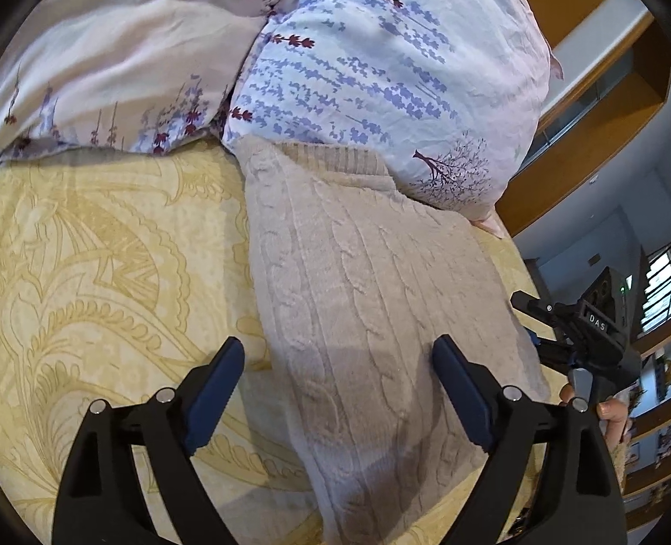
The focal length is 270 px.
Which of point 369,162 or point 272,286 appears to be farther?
point 369,162

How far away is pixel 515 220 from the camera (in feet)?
4.45

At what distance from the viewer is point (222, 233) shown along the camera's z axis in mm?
151

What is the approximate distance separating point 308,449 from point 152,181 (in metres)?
0.18

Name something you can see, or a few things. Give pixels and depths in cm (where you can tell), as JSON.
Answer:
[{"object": "yellow patterned bedspread", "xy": [101, 256]}, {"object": "floral pillow", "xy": [385, 81], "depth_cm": 16.3}, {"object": "sweater", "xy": [363, 299], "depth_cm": 11.6}]

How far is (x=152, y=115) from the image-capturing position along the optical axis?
0.12m

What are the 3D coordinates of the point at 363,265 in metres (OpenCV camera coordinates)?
(0.013, -0.003, 0.127)

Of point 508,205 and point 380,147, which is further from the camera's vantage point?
point 508,205

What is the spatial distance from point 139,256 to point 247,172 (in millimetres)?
81

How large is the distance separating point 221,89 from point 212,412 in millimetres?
200

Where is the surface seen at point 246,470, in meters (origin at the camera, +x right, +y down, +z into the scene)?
(-0.043, 0.095, 0.098)

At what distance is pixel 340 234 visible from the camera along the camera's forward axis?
133 millimetres

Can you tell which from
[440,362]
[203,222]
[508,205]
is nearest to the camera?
[440,362]

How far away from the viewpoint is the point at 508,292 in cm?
34.7

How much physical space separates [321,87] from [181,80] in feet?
0.32

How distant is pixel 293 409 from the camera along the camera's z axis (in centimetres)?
9.1

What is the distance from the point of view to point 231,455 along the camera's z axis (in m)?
0.10

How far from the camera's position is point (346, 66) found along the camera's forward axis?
149mm
